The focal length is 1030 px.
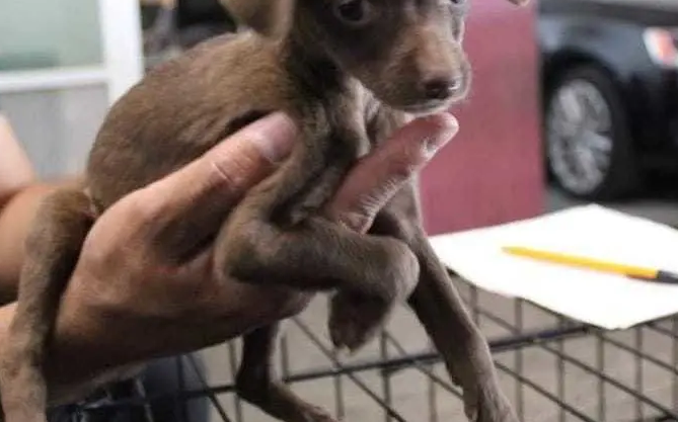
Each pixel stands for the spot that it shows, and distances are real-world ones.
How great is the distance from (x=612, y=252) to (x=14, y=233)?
784 mm

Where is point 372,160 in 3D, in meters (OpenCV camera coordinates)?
(0.03, -0.04, 0.83)

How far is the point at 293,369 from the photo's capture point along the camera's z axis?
245 cm

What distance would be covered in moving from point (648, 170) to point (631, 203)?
189 millimetres

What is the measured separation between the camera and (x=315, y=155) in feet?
2.71

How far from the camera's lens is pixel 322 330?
253 cm

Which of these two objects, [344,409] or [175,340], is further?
[344,409]

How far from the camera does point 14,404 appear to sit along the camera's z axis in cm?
92

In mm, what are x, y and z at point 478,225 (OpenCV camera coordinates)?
(486, 50, 3563)

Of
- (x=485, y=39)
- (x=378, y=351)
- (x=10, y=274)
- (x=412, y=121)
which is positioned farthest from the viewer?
(x=485, y=39)

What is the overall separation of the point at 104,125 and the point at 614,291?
0.56 m

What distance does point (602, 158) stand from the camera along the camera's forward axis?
13.7 ft

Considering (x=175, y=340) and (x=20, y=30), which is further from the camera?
(x=20, y=30)

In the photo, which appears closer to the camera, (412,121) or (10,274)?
(412,121)

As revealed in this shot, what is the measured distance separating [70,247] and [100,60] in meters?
2.10

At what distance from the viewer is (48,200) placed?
103cm

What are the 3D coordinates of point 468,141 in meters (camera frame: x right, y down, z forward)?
(0.45, -0.24, 3.53)

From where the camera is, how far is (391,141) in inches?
32.8

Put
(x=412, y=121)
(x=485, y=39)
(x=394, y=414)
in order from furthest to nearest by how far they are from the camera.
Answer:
(x=485, y=39), (x=394, y=414), (x=412, y=121)

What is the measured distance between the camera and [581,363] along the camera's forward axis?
47.8 inches

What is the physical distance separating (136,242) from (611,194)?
3.60 meters

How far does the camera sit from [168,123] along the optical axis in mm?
943

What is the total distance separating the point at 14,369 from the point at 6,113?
2.10 meters
